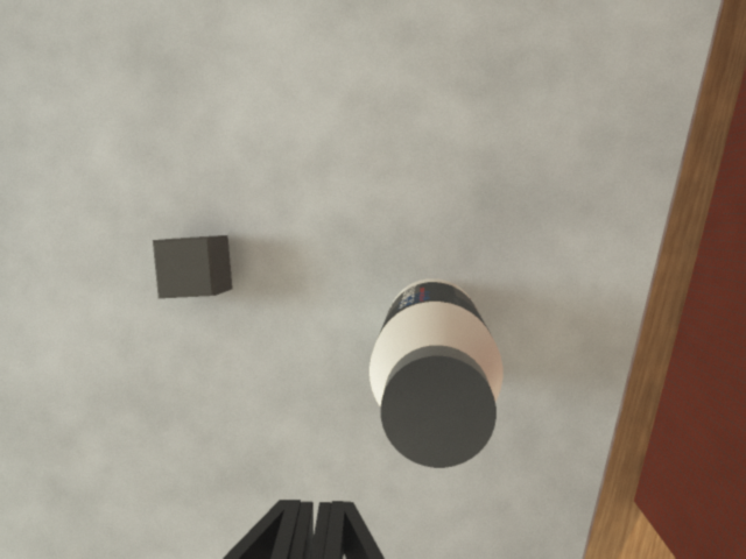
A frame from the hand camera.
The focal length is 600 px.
Give me the in-plane correction for aiming the gripper at the bottle. Give it in centimeters. 2.7 centimetres to the right / 1.2 centimetres up
In the tool frame, where vertically is the cube compared with the gripper's line of pointing? Give it in centimeters. 1.7 centimetres up
I need to line up with the cube. How far sideways? Give it in centimeters. 7.0 centimetres to the left
